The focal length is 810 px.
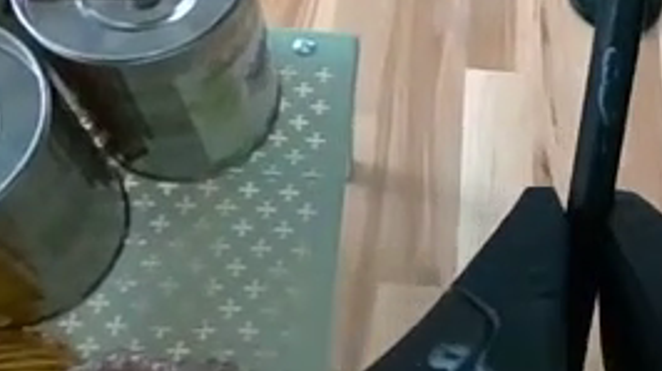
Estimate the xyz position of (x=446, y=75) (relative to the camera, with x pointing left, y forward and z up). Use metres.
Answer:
(-0.075, 0.518, 0.071)

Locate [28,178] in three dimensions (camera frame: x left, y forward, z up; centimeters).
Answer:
(8.6, 26.0, 0.3)

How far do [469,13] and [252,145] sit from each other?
0.250 meters

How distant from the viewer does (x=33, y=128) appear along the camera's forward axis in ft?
0.853

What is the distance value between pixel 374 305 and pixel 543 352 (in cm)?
40.2

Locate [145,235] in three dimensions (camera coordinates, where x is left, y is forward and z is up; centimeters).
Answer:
(6.9, 33.9, -1.8)

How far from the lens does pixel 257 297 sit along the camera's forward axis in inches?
12.85

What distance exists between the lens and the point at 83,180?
293 millimetres

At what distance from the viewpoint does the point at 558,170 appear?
487 mm

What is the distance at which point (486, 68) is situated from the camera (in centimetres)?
51.9

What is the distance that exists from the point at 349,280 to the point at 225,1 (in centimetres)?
23.2

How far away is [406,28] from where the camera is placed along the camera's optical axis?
21.04 inches

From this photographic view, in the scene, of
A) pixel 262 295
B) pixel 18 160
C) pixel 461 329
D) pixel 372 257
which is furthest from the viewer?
pixel 372 257

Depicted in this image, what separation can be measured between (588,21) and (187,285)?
0.338 m

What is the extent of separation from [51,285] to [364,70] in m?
0.269

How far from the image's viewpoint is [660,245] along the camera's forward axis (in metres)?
0.083

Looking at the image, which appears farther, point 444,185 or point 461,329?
point 444,185

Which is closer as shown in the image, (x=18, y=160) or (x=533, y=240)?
(x=533, y=240)

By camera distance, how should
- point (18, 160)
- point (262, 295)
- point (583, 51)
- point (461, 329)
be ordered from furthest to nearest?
point (583, 51) > point (262, 295) > point (18, 160) > point (461, 329)

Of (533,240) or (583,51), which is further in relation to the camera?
(583,51)

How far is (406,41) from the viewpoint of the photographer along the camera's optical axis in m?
0.531

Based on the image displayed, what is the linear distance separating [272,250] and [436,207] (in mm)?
173

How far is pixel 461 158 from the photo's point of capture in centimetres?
49.5
